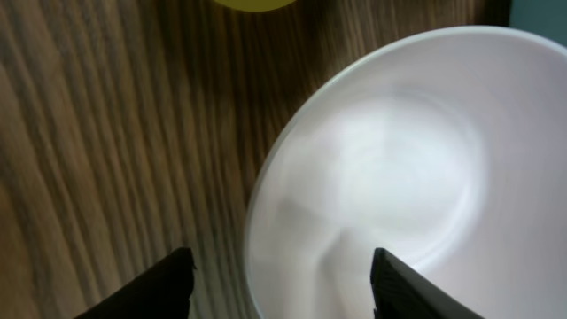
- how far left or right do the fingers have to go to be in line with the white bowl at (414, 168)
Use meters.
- 0.058m right or so.
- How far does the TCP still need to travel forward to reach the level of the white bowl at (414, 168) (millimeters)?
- 42mm.
